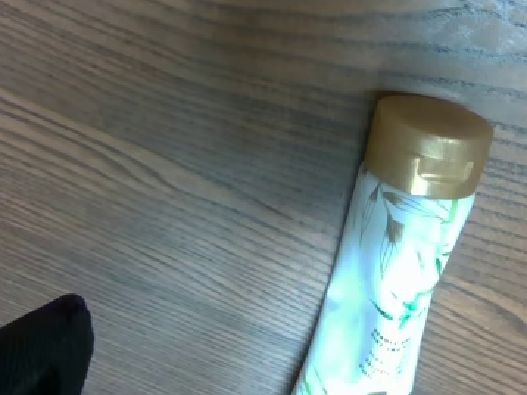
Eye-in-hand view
Prompt: Identify whether the leaf-printed tube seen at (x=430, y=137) is left or right of the gripper in the image.
Response: right

Prompt: gripper pushed 3.5 cm where it points... still short of the leaf-printed tube?
Response: yes

